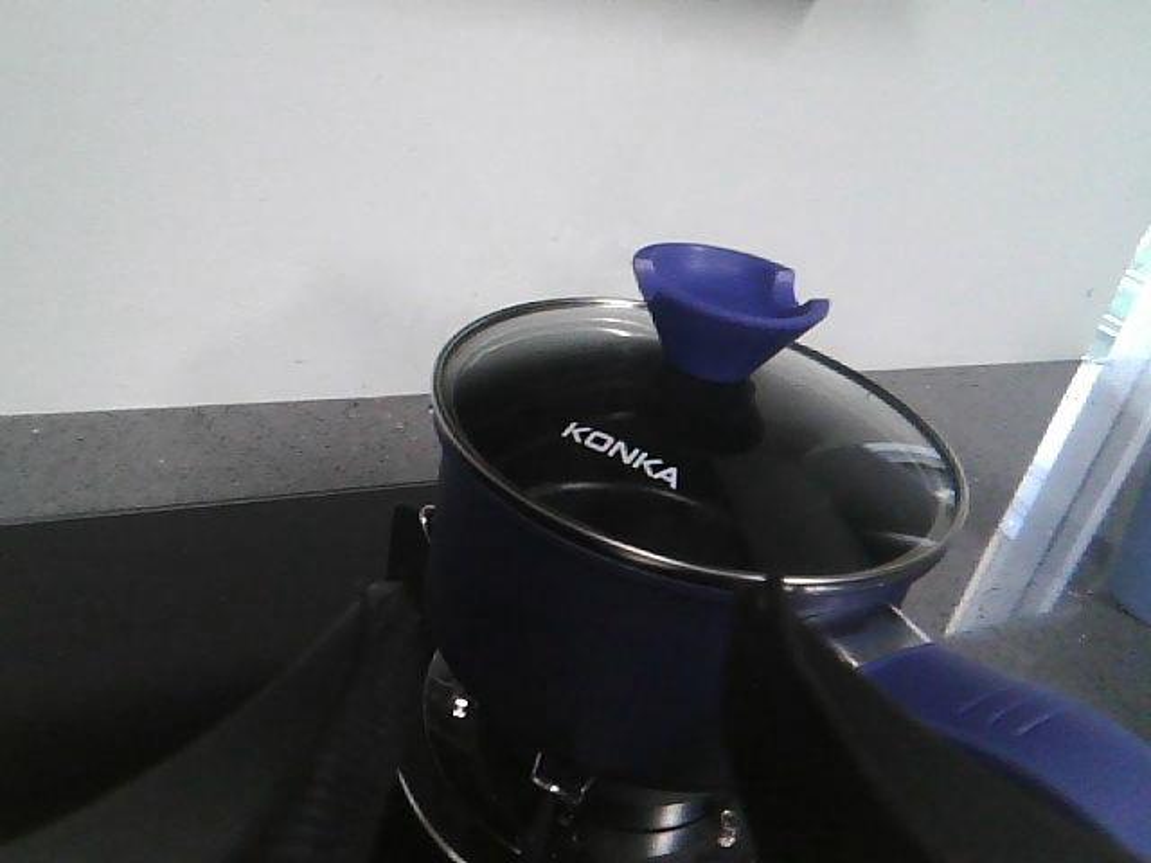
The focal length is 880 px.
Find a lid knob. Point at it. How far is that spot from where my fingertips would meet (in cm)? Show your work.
Where the fingertips would meet: at (573, 647), depth: about 11.6 cm
Lid knob: at (749, 324), depth: about 23.7 cm
Ahead = object depth - fingertip depth = 23.7 - 11.6 = 12.1 cm
Right of the fingertips: about 4.7 cm
Down from the fingertips: about -5.2 cm
Total distance = sqrt(ahead^2 + right^2 + down^2) = sqrt(12.1^2 + 4.7^2 + (-5.2)^2) = 14.0 cm
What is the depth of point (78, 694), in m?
0.332
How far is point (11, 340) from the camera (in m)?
0.449
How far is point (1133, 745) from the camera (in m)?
0.182
